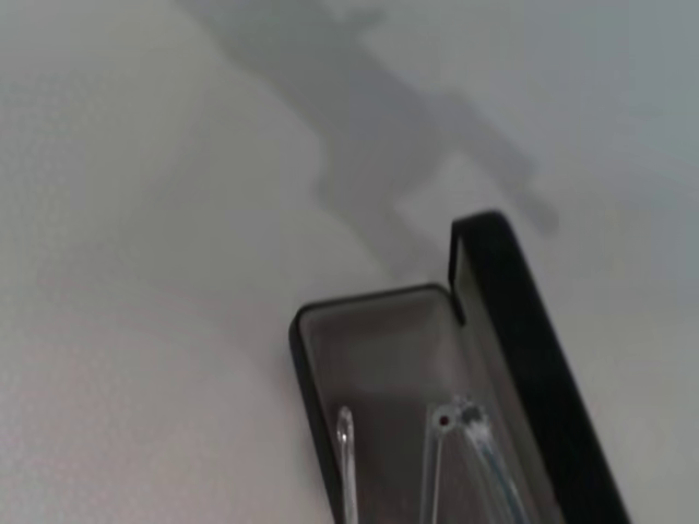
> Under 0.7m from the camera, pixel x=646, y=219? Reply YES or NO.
YES
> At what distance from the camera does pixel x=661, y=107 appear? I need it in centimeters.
About 34cm
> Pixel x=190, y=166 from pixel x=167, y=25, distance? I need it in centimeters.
About 7cm
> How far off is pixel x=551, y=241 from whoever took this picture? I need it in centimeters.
About 29cm
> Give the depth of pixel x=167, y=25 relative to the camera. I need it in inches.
About 11in
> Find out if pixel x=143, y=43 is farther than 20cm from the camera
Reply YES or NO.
YES
